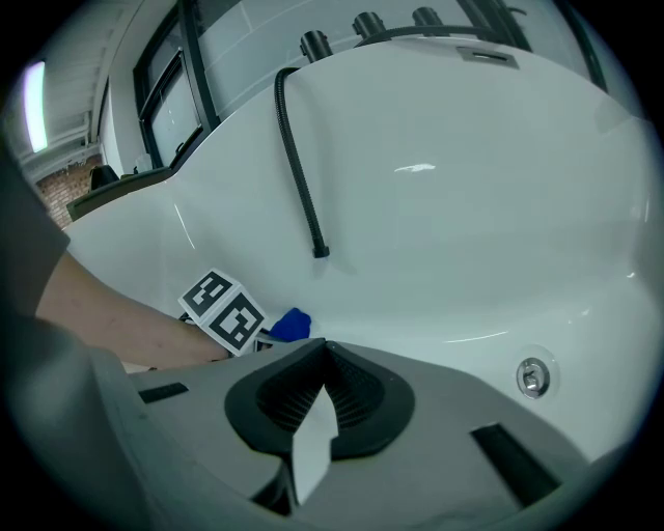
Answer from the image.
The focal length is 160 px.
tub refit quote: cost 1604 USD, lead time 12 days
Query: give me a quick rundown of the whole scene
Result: A fisheye view looks into a glossy white bathtub with black fixtures on the rim and a black hose hanging inside. An arm reaches in from the left near a cube with black and white markers and something blue, and a grey gripper body fills the bottom. A dark-framed window or partition and a bright ceiling light show at the upper left.
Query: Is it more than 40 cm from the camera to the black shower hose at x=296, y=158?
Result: nope
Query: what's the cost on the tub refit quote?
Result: The tub refit quote is 1604 USD.
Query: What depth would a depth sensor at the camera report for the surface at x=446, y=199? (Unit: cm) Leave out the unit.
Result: 15.4
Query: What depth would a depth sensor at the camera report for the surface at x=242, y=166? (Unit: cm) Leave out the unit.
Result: 22.0
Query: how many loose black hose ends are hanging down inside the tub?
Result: Just one hose end is hanging down inside the tub.
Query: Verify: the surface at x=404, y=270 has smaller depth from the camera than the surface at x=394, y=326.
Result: yep
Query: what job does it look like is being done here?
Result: cleaning a bathtub
